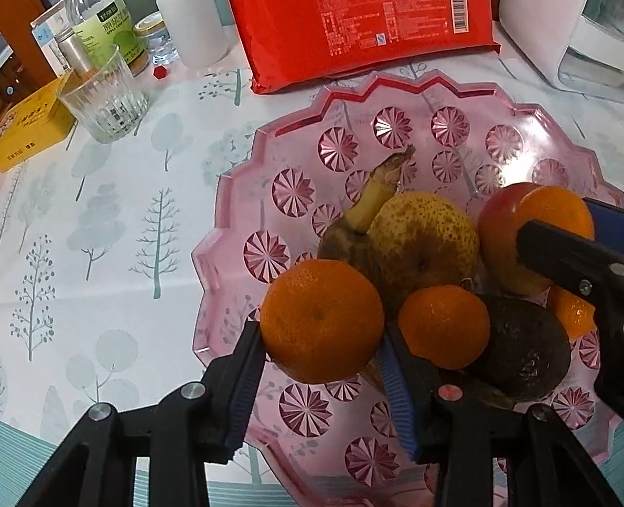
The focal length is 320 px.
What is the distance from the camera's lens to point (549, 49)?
23.2cm

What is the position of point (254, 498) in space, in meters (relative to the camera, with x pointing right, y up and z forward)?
(-0.038, -0.159, 0.162)

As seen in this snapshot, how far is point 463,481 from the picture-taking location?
0.047 meters

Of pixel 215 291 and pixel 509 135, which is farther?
pixel 509 135

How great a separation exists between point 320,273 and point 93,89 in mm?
295

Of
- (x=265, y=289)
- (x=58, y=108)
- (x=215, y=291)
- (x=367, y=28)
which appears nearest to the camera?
(x=215, y=291)

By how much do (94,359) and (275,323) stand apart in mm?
198

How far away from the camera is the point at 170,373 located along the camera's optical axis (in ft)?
0.649

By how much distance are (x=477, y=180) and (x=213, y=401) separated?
21.9 centimetres

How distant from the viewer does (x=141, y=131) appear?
29.0 centimetres

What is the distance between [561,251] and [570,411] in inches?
4.74

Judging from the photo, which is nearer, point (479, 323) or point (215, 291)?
point (479, 323)

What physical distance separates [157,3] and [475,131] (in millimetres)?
338

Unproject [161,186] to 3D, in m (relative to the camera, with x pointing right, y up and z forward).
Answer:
(-0.133, 0.059, 0.258)

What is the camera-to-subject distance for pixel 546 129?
6.85 inches

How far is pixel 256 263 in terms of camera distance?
17.1cm

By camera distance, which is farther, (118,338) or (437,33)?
(437,33)

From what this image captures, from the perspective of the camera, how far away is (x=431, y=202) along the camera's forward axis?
160 millimetres

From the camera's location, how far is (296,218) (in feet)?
0.626

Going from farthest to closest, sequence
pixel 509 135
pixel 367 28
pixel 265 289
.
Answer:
pixel 367 28
pixel 509 135
pixel 265 289

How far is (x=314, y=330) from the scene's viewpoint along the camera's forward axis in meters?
0.103

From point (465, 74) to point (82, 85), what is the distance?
392mm

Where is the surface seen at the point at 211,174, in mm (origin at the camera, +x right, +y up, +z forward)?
(-85, 66, 256)
